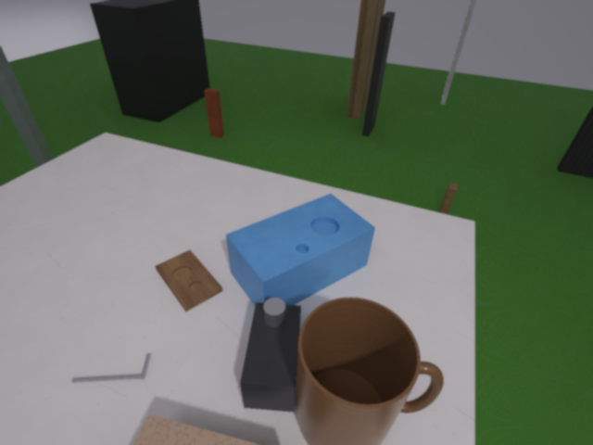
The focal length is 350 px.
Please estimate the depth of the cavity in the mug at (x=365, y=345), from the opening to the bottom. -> Approximately 112 mm
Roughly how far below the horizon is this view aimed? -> Approximately 39 degrees
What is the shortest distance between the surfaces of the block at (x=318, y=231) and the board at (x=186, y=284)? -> Approximately 22 mm
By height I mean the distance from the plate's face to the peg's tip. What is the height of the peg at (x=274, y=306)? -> Approximately 20 mm
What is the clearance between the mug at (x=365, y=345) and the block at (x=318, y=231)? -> Approximately 83 mm
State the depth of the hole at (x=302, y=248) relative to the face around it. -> Approximately 9 mm
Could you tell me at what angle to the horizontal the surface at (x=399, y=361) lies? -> Approximately 90 degrees
